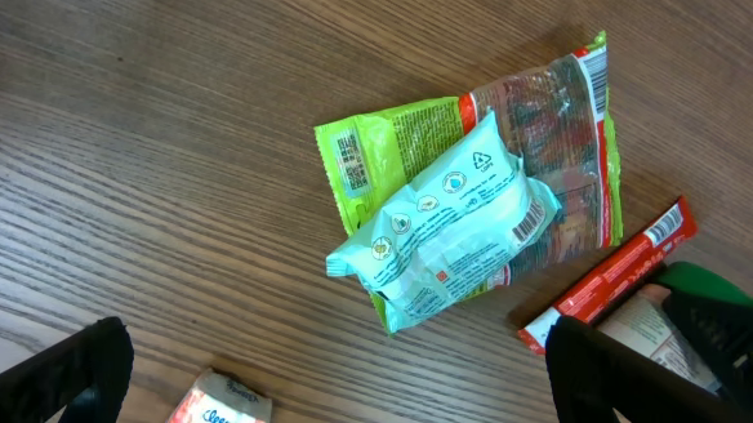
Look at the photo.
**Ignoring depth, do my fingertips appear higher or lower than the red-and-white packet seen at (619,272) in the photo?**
Lower.

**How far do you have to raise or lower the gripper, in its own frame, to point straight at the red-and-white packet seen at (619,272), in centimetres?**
10.7 cm down.

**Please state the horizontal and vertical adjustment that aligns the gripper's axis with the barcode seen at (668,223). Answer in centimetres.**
23.2 cm right, then 7.7 cm down.

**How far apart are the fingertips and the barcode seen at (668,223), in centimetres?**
30.6 cm.

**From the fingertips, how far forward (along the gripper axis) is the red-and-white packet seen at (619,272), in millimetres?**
166 mm.

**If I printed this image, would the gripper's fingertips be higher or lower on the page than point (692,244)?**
Lower.

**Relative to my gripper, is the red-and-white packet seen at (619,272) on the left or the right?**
Right.

